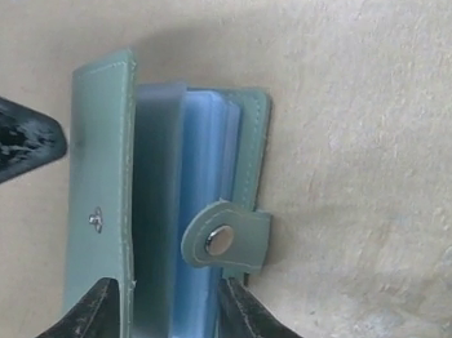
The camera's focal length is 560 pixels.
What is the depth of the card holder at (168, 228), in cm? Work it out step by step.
Real span ≈ 7.1 cm
Edges: (69, 217), (269, 224)
Span in pixels = √((269 − 69)² + (224 − 217)²) = 200 px
Depth = focal length × real span / span in pixels = 560 × 7.1 / 200 = 19.9 cm
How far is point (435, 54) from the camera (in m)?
0.16
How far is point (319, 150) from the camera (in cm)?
18.4
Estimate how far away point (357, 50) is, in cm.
17.4
